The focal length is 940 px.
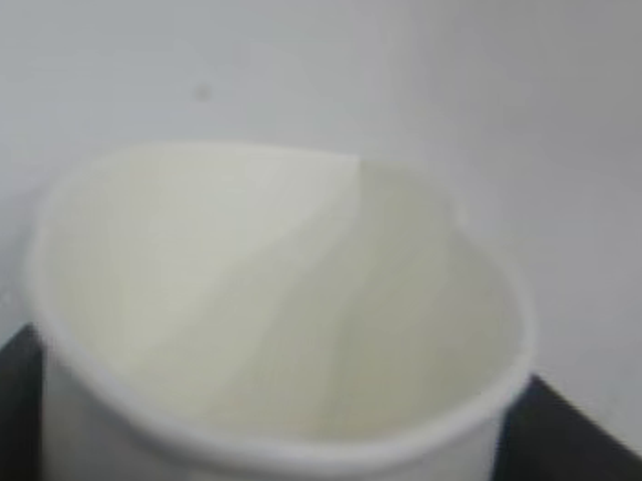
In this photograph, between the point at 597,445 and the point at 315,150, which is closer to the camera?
the point at 597,445

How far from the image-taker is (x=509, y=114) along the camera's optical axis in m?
0.129

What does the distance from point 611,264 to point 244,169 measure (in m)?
0.052

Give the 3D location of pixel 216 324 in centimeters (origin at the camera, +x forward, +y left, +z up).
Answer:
(13.6, 1.5, -1.2)

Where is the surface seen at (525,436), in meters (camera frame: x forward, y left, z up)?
(0.093, -0.019, -0.018)

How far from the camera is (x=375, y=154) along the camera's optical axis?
134 mm

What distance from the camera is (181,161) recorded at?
0.133 metres

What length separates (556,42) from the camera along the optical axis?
0.128 meters

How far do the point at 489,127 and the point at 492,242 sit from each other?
0.016m

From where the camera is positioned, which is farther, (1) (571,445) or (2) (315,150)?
(2) (315,150)

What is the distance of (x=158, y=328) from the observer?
0.133 meters

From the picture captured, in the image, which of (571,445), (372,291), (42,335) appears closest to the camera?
(571,445)

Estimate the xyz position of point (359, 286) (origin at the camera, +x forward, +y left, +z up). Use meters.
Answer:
(0.136, -0.005, -0.006)

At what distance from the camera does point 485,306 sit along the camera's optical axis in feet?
0.426

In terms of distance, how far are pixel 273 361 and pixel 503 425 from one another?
4.9 cm

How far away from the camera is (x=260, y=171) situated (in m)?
0.135

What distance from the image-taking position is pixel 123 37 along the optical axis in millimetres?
131

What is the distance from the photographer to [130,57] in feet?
0.430

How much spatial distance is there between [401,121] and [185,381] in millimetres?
48

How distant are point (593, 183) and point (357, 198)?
3.2 centimetres

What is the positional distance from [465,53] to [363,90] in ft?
0.048

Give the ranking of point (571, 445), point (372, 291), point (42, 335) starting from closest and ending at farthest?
point (571, 445) < point (42, 335) < point (372, 291)
